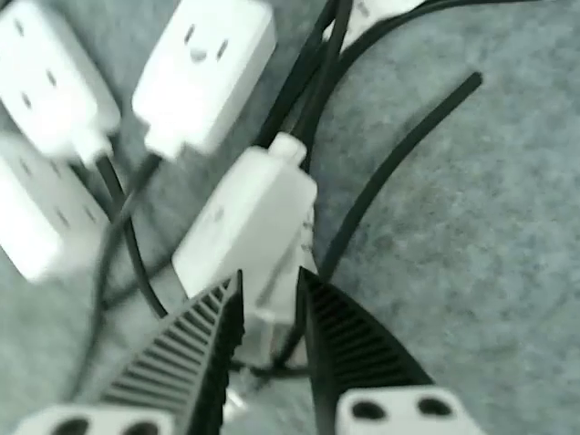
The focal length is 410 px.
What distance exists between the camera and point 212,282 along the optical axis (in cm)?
12.5

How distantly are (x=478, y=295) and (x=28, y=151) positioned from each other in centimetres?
16.9

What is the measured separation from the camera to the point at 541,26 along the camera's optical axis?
13.7 centimetres

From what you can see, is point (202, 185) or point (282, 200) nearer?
point (282, 200)

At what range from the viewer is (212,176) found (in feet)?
0.504

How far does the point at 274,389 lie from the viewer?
0.490 ft

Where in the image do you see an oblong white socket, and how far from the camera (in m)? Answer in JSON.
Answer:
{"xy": [249, 218], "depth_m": 0.122}

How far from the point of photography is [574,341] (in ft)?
0.442

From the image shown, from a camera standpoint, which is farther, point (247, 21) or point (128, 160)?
point (128, 160)

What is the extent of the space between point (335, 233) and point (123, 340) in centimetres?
9.1

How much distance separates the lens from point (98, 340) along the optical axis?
0.160 meters

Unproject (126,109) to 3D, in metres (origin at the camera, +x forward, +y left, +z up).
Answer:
(0.159, 0.063, 0.042)

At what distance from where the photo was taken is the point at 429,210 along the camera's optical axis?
0.465 ft

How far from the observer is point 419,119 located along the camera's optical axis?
0.143 meters

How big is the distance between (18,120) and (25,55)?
2.3cm

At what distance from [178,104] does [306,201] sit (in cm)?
5.2

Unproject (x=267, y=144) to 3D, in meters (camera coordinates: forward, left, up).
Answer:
(0.147, 0.008, 0.026)
